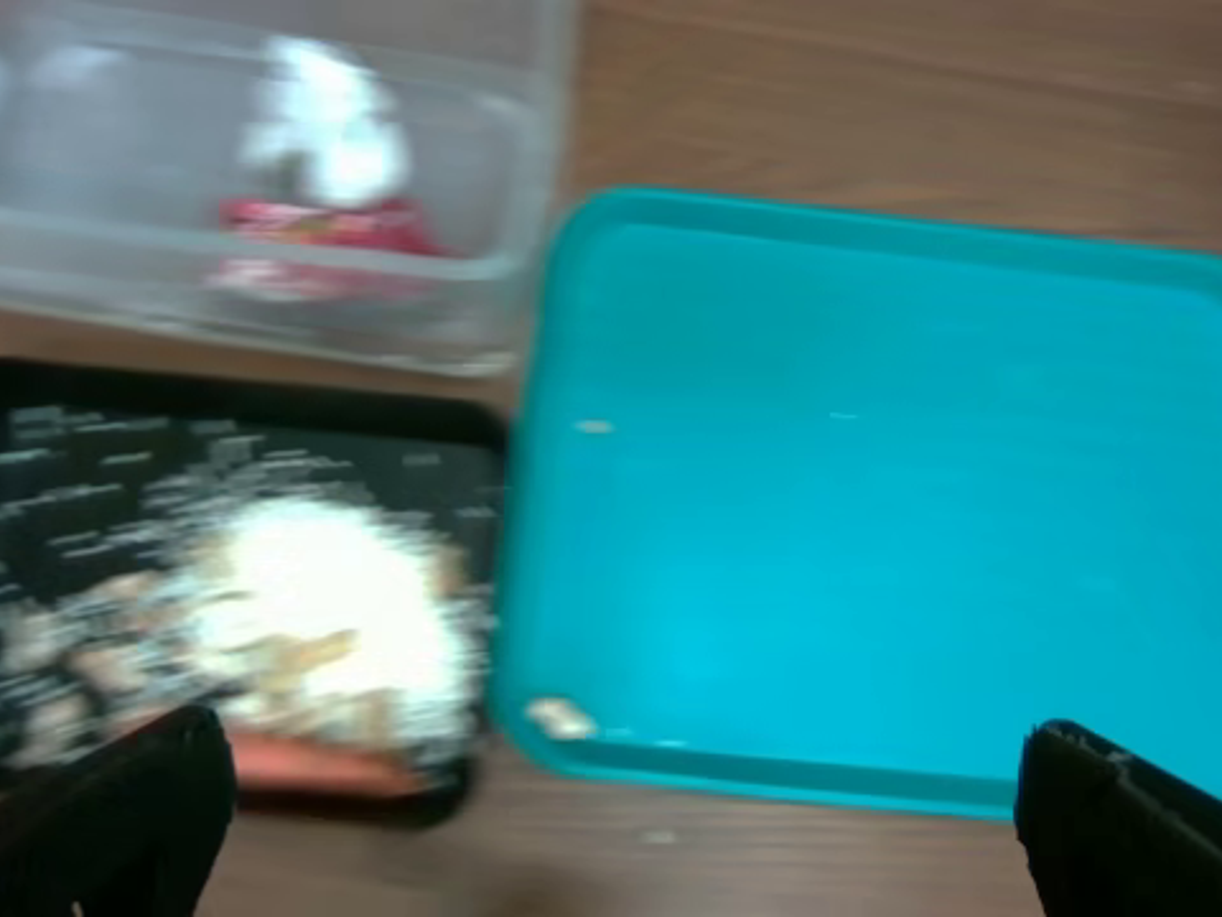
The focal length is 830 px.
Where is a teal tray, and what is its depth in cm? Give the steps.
Position in the image: (933, 510)
Endpoints: (922, 814), (986, 229)
Apparent span = √((986 − 922)² + (814 − 229)²) = 588 px
Real span ≈ 30.7 cm
Depth = focal length × real span ÷ apparent span = 830 × 30.7 ÷ 588 = 43.3 cm
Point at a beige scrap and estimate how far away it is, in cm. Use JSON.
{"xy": [556, 722], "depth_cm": 37.6}
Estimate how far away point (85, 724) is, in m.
0.37
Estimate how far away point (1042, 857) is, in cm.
9.1
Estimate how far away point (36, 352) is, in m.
0.42
